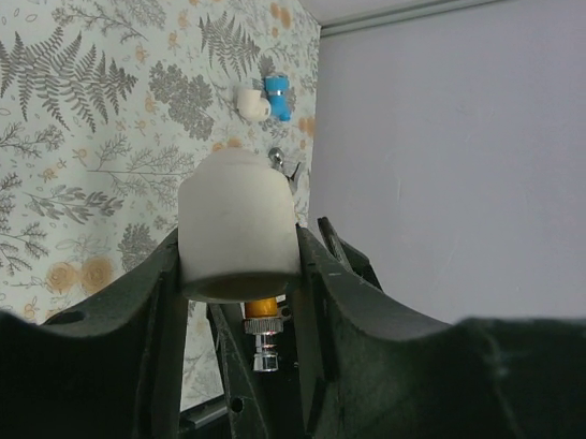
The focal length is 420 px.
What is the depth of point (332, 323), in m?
0.077
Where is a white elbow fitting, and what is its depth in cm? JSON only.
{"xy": [253, 106], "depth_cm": 62.8}
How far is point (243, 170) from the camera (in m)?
0.118
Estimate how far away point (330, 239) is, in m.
0.215
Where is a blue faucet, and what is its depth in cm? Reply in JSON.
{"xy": [277, 84], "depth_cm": 69.9}
